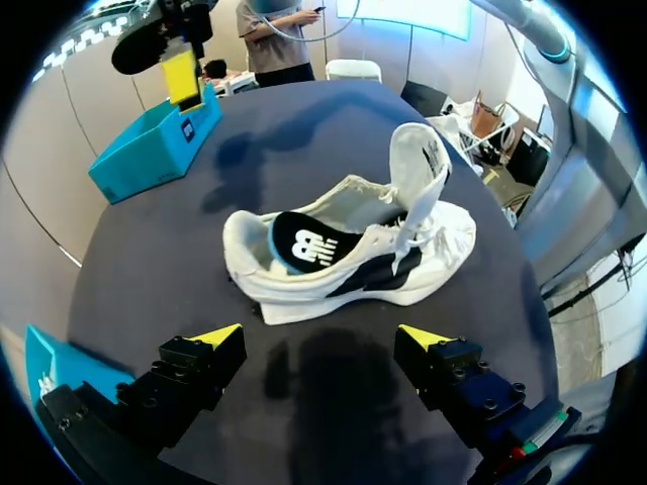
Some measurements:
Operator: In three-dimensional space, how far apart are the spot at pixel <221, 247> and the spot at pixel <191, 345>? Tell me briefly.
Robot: ~23.8cm
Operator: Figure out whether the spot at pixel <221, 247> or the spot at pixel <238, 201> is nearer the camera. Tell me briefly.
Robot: It's the spot at pixel <221, 247>.
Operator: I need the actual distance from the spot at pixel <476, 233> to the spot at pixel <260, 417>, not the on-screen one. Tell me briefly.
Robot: roughly 38.4cm
